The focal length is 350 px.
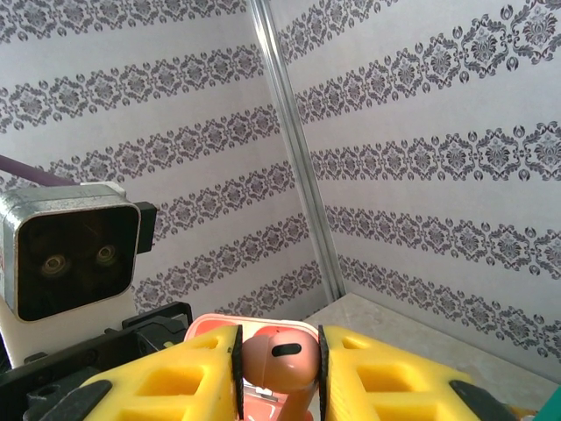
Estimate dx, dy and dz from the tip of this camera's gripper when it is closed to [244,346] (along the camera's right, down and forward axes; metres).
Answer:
(-0.010, -0.001, -0.004)

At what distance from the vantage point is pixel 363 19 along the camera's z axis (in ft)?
1.817

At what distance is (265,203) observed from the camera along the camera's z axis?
0.818 m

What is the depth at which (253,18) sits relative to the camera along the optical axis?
0.754 m

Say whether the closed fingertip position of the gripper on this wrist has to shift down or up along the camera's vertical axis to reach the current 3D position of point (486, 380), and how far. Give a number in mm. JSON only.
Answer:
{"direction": "down", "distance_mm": 218}

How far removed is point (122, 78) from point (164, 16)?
0.152 m

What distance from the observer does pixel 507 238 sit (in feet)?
1.574

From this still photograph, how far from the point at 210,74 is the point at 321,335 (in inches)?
29.04

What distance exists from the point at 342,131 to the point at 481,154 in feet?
0.945

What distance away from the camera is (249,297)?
2.701 feet

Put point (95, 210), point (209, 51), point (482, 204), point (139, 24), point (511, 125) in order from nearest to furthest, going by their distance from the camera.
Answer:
point (95, 210) < point (511, 125) < point (482, 204) < point (139, 24) < point (209, 51)

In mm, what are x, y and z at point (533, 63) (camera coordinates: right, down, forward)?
(282, -168, 381)

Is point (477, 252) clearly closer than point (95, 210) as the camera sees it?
No

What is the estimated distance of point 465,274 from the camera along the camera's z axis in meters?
0.564

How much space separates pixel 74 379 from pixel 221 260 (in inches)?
26.17

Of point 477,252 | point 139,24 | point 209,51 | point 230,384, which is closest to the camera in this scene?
point 230,384

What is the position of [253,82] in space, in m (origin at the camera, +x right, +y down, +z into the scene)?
(-0.061, -0.295, 0.774)

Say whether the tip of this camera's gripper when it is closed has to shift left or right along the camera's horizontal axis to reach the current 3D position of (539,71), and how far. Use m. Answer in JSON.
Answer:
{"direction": "right", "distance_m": 0.287}

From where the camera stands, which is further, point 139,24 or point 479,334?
point 139,24

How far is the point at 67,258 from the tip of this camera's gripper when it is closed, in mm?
81

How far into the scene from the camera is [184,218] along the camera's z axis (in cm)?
73.3

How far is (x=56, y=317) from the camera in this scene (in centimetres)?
13.4

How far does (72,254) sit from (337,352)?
97 millimetres

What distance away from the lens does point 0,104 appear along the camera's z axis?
0.568 m

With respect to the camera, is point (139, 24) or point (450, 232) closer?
point (450, 232)

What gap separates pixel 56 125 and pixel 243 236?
42.2 centimetres

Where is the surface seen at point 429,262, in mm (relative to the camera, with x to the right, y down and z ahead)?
(269, 88, 623)
